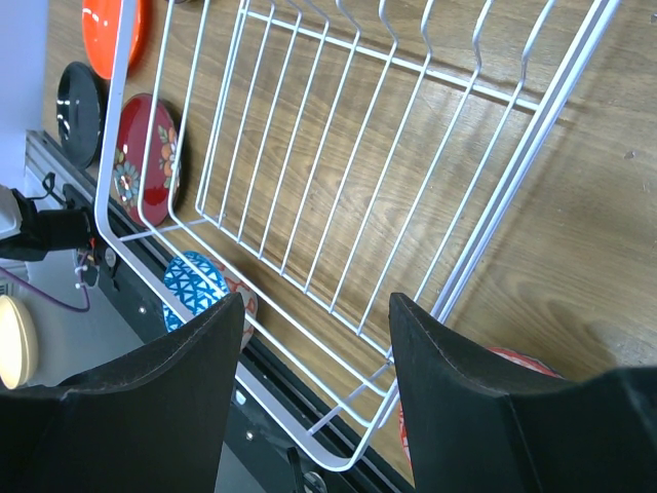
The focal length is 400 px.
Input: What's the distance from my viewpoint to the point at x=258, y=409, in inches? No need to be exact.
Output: The depth is 17 in.
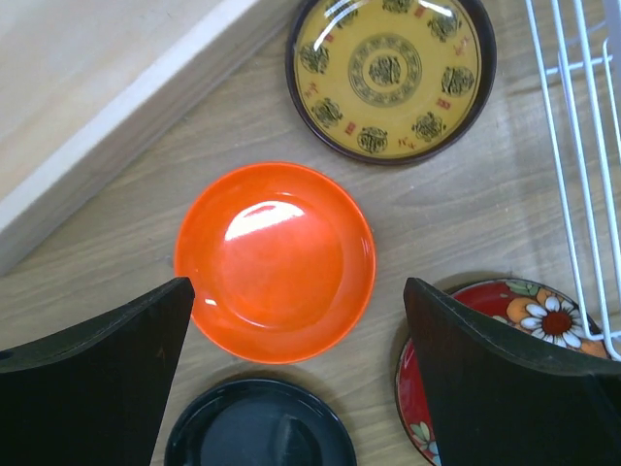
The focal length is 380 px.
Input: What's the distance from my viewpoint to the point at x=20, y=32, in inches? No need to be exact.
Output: The depth is 12 in.
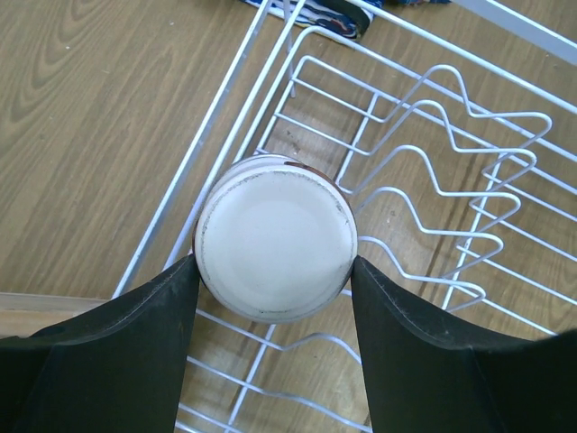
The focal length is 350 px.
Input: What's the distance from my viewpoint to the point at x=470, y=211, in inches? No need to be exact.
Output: The depth is 11 in.
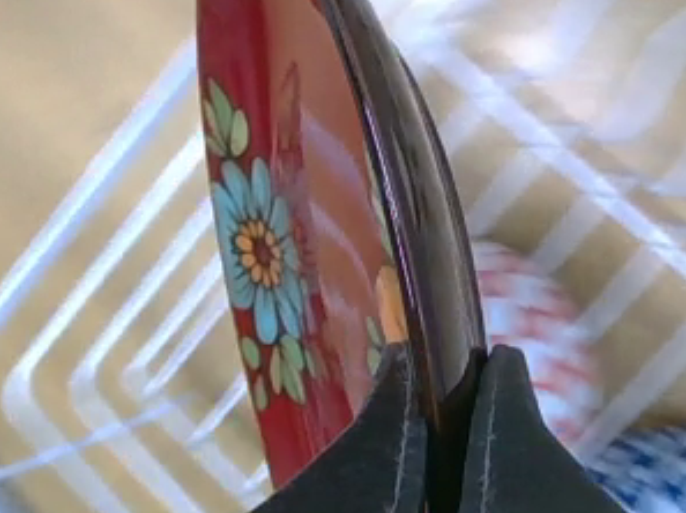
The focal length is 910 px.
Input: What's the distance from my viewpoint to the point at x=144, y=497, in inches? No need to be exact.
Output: The depth is 17 in.
